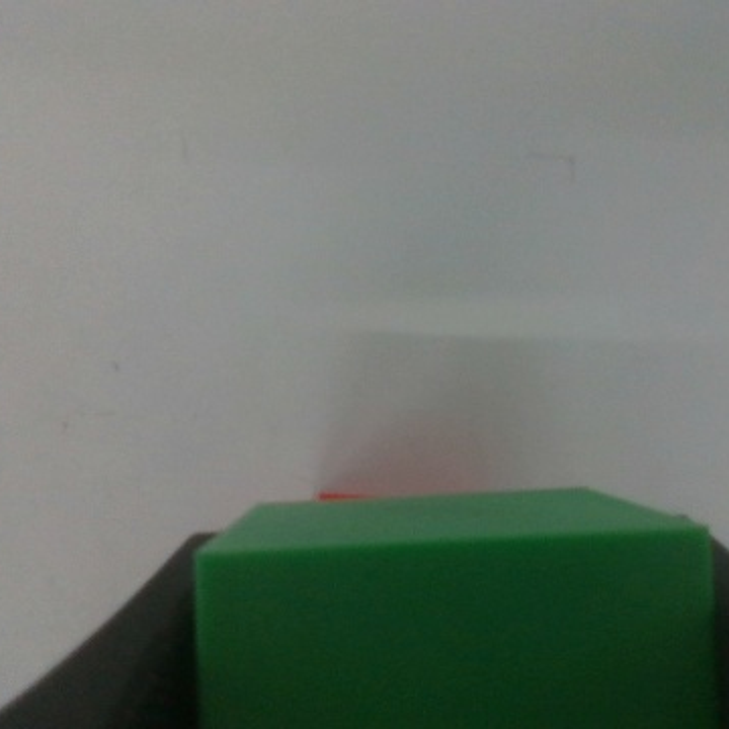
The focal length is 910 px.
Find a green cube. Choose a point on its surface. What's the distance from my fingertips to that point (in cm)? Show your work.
Where the fingertips would meet: pixel (462, 589), depth: about 11.9 cm
Green cube: pixel (489, 610), depth: about 10.5 cm
Ahead = object depth - fingertip depth = 10.5 - 11.9 = -1.4 cm
Right of the fingertips: about 0.3 cm
Down from the fingertips: about -0.1 cm
Distance = sqrt(ahead^2 + right^2 + down^2) = sqrt((-1.4)^2 + 0.3^2 + (-0.1)^2) = 1.4 cm
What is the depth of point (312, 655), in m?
0.103
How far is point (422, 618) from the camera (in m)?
0.104
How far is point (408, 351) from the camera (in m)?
0.259
